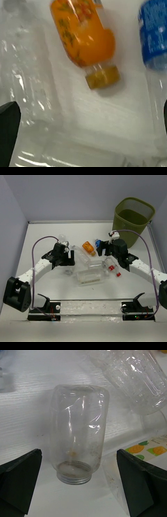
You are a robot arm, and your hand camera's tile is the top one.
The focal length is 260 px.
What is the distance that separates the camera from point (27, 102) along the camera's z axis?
0.301 meters

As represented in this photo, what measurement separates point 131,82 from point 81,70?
68 mm

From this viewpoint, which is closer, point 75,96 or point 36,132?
point 36,132

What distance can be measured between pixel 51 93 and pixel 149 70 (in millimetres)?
124

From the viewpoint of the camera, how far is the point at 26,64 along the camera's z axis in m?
0.315

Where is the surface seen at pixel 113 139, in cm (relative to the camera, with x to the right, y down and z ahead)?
(3.6, 6.7, 30.9)

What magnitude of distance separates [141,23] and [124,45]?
0.055 m

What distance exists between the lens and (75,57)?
0.972 ft

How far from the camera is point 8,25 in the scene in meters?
0.338

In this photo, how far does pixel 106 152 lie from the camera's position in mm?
283

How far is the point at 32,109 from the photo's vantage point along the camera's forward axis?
295 mm

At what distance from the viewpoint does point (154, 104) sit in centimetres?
30.6

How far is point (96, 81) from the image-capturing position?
297 mm

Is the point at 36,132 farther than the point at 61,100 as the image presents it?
No

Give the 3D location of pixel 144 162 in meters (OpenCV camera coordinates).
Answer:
(0.064, 0.082, 0.270)

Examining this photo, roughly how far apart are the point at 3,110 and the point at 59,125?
0.195 metres

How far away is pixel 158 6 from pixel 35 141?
0.200m

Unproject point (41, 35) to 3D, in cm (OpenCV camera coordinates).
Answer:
(-5.5, -6.3, 33.9)

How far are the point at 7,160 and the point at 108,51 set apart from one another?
191 millimetres

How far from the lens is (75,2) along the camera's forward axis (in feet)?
0.958
